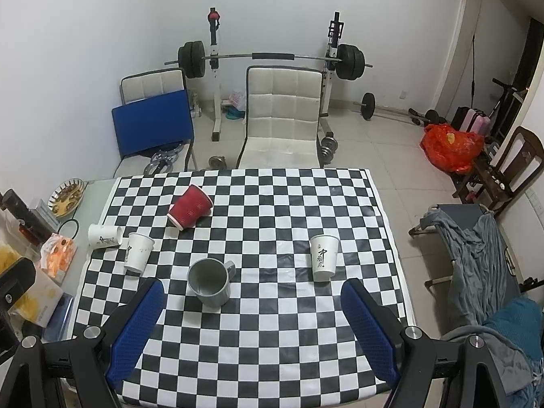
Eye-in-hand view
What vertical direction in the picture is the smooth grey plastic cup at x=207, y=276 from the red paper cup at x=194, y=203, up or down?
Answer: down
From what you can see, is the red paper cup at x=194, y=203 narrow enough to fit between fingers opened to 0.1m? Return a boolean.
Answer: True
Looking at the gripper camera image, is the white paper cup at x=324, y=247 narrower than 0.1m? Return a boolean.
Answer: True
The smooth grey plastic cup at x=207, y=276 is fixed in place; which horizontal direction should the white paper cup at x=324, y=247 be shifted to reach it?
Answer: left
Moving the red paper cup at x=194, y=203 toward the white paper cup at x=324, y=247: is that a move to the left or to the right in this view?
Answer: right
